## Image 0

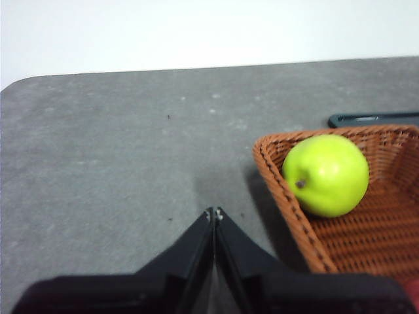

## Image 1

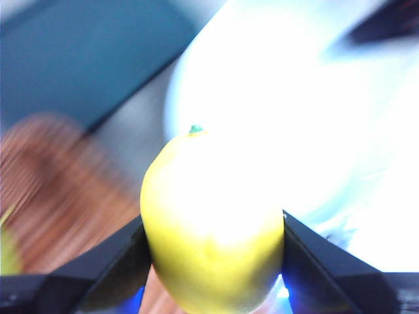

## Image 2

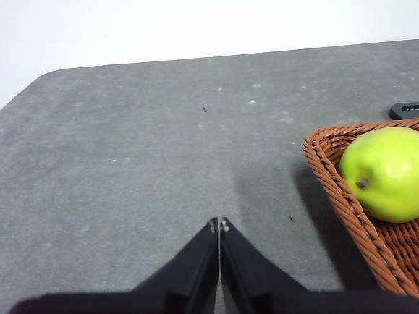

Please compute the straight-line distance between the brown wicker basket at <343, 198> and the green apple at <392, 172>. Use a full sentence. The distance separating the brown wicker basket at <343, 198> and the green apple at <392, 172> is roughly 1.6 inches.
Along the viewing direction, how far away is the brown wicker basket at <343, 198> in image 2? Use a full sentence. The distance between the lens and the brown wicker basket at <343, 198> in image 2 is 8.5 inches.
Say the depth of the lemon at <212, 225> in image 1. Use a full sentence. Relative to the camera, the lemon at <212, 225> in image 1 sits at a depth of 3.7 inches.
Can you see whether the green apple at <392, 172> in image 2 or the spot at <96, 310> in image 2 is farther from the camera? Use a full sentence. As for the green apple at <392, 172> in image 2 and the spot at <96, 310> in image 2, the farther away is the green apple at <392, 172> in image 2.
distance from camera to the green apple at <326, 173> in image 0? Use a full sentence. The z-distance from the camera to the green apple at <326, 173> in image 0 is 9.5 inches.
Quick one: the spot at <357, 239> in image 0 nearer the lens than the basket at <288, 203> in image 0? no
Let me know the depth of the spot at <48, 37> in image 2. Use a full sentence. Relative to the camera, the spot at <48, 37> in image 2 sits at a depth of 26.8 inches.
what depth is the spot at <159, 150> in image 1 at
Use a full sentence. Along the camera's viewing axis, the spot at <159, 150> in image 1 is 13.4 inches out.
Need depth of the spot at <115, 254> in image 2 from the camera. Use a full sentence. The distance between the lens and the spot at <115, 254> in image 2 is 10.9 inches.
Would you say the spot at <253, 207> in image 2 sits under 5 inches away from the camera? no
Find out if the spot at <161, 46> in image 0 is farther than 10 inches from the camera yes
